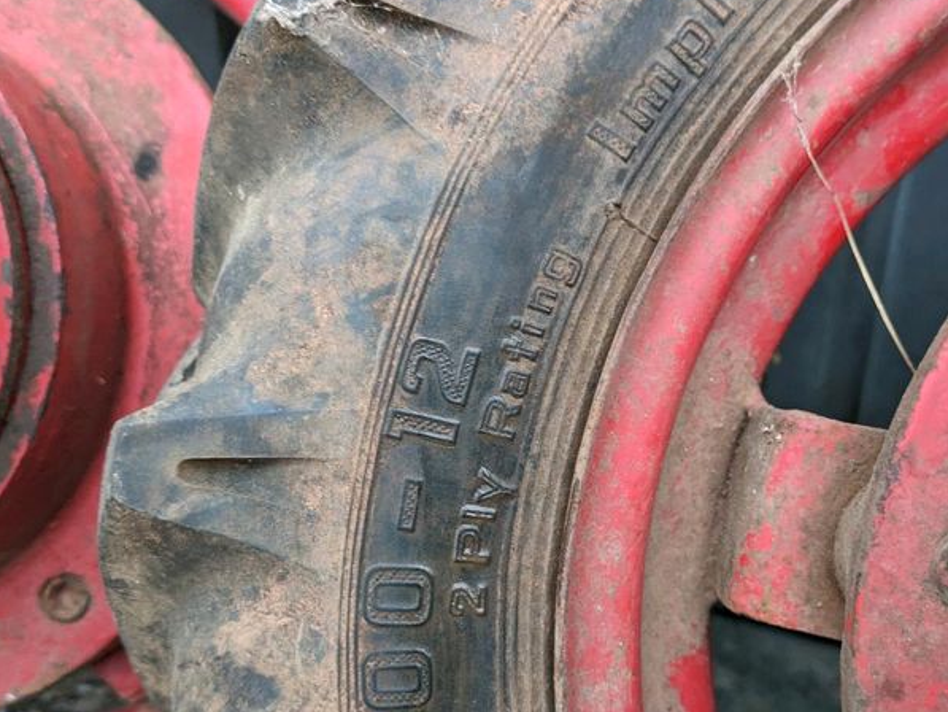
Please, the length of the thin wire? Maybe 0.065 m.
Q: distance between the thin wire at (843, 221) and the spoke of wheel at (791, 517)? 0.063 m or so.
Looking at this photo, what's the depth of the thin wire? It's 0.401 m away.
